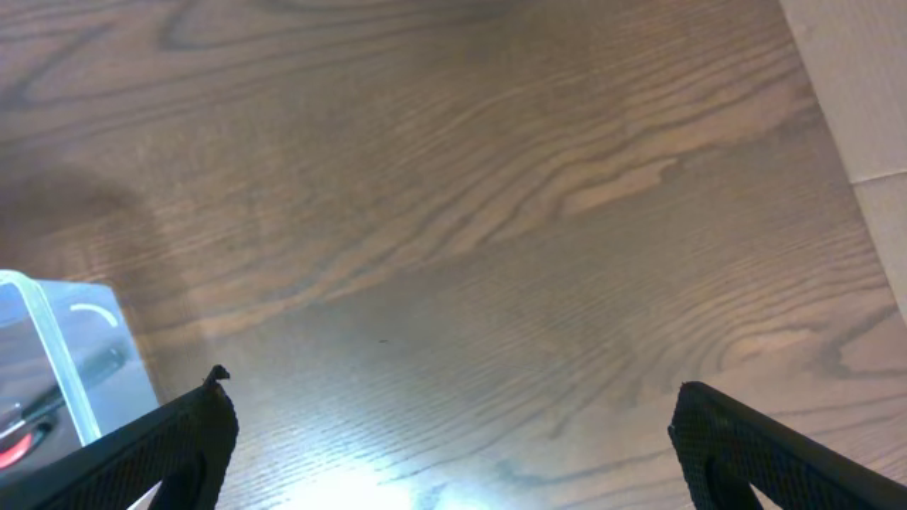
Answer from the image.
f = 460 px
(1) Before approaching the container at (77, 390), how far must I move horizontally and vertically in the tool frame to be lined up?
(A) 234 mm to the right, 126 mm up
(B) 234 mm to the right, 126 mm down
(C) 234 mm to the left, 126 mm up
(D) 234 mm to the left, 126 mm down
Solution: (D)
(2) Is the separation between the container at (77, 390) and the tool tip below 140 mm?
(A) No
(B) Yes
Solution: (A)
